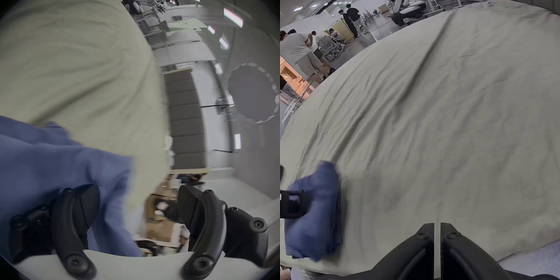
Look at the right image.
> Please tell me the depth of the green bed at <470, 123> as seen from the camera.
0.219 metres
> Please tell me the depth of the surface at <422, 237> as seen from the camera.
0.079 metres
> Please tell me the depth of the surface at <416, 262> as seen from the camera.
0.060 metres
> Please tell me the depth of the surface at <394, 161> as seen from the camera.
0.241 metres
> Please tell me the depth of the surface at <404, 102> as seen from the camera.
0.316 metres
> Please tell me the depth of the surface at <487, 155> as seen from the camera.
0.181 metres
